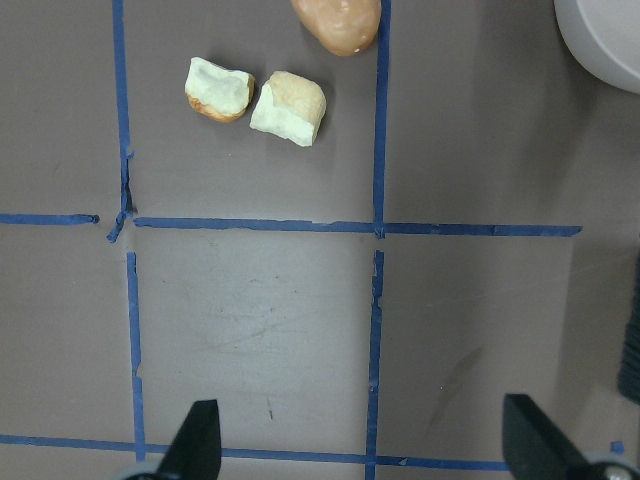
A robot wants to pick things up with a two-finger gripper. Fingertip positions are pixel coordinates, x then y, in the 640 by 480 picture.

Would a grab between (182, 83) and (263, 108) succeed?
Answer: No

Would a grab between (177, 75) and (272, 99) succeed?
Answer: No

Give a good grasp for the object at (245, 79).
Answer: [[210, 133], [231, 57]]

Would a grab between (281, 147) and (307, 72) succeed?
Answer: Yes

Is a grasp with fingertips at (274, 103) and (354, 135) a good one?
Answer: No

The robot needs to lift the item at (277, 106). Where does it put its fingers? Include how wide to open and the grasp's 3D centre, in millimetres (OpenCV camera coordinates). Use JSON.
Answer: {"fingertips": [[253, 95], [333, 125]], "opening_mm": 75, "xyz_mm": [-26, -116, 409]}

